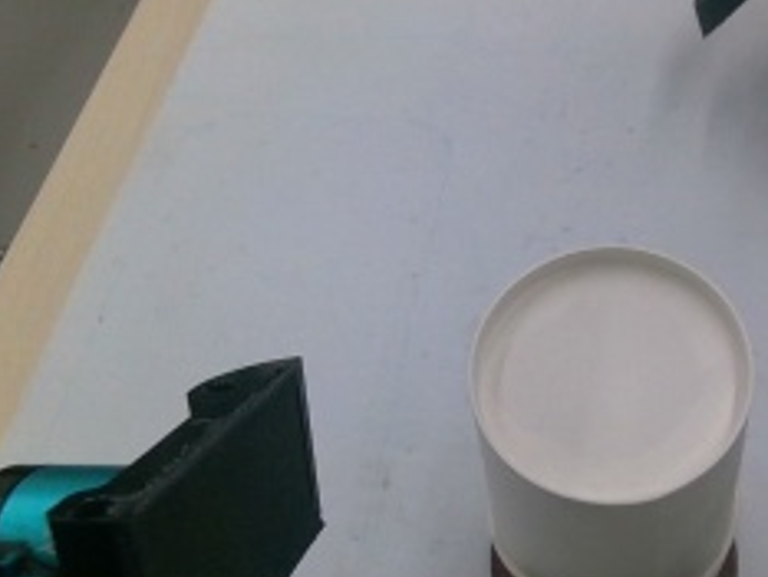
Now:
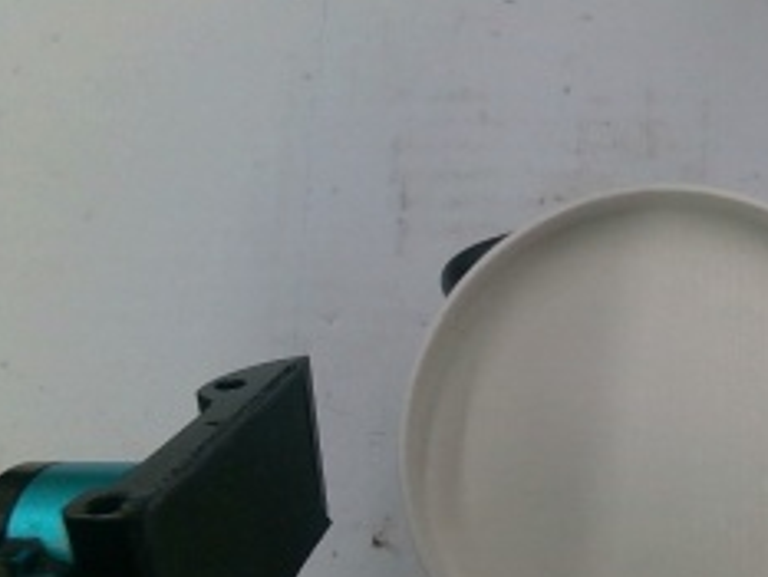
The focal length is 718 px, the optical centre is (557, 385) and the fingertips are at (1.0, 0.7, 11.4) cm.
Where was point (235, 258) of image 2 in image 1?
[342, 401]
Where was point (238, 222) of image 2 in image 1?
[349, 375]
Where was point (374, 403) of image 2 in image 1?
[437, 517]
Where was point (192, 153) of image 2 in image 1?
[323, 326]
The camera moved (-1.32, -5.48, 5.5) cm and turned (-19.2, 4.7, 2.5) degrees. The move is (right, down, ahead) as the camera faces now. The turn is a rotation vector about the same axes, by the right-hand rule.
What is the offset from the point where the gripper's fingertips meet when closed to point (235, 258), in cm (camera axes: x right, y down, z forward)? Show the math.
In image 1: (342, 401)
Lens distortion: small
With the camera's turn undone = (342, 401) rotated by (19.2, -4.7, -2.5) degrees = (259, 161)
Disparity in y = 161 - 258 = -97 px
Pixels from centre = 161 - 385 = -224 px
Depth = (focal length · move down - pixels from centre · move ahead) / disparity = (718 · (-5.48) - (-224) · 5.5) / (-97) = (-3934.64 - (-1232)) / (-97) = -2702.64 / (-97) = 27.9 cm
Right of the camera = (x - centre x) · depth / focal length = (235 - 557) · 27.9 / 718 = -12.5 cm
Down from the camera = (y - centre y) · depth / focal length = (258 - 385) · 27.9 / 718 = -4.9 cm
Offset = (right, down, depth) - fingertips = (-12.5, -4.9, 27.9) - (1.0, 0.7, 11.4) = (-13.5, -5.6, 16.5) cm
Between the fingers? no
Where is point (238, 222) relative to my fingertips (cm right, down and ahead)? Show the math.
In image 1: (349, 375)
Lens distortion: small
With the camera's turn undone = (349, 375) rotated by (19.2, -4.7, -2.5) degrees = (262, 131)
Disparity in y = 131 - 222 = -91 px
Pixels from centre = 131 - 385 = -254 px
Depth = (focal length · move down - pixels from centre · move ahead) / disparity = (718 · (-5.48) - (-254) · 5.5) / (-91) = (-3934.64 - (-1397)) / (-91) = -2537.64 / (-91) = 27.9 cm
Right of the camera = (x - centre x) · depth / focal length = (238 - 557) · 27.9 / 718 = -12.4 cm
Down from the camera = (y - centre y) · depth / focal length = (222 - 385) · 27.9 / 718 = -6.3 cm
Offset = (right, down, depth) - fingertips = (-12.4, -6.3, 27.9) - (1.0, 0.7, 11.4) = (-13.4, -7.0, 16.5) cm
Between the fingers? no
